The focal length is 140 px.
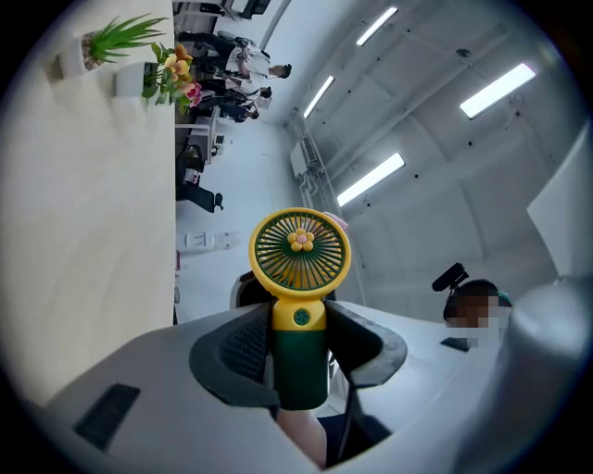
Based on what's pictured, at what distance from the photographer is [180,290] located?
1.92 meters

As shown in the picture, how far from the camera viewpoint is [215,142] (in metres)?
2.77

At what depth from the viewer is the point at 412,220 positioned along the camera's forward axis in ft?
6.91

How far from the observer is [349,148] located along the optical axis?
9.001 ft

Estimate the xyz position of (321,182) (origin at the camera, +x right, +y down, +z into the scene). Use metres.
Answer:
(0.656, -1.409, 3.663)

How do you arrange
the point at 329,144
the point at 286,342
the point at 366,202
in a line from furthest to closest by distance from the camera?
the point at 329,144 → the point at 366,202 → the point at 286,342

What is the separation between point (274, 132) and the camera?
4264 millimetres

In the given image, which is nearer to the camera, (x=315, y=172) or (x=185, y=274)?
(x=185, y=274)

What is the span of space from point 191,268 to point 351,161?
3.93 metres

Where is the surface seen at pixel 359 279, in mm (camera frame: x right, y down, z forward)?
(1406, 1015, 2951)

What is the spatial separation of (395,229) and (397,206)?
42.9 centimetres

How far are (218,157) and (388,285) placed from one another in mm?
4877

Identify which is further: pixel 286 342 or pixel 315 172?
pixel 315 172

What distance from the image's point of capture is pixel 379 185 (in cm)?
254.8

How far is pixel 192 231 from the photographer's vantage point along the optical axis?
2.28m

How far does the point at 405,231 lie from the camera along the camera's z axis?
2240 millimetres

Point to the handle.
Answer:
(301,361)

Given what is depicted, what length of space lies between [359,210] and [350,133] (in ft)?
6.12
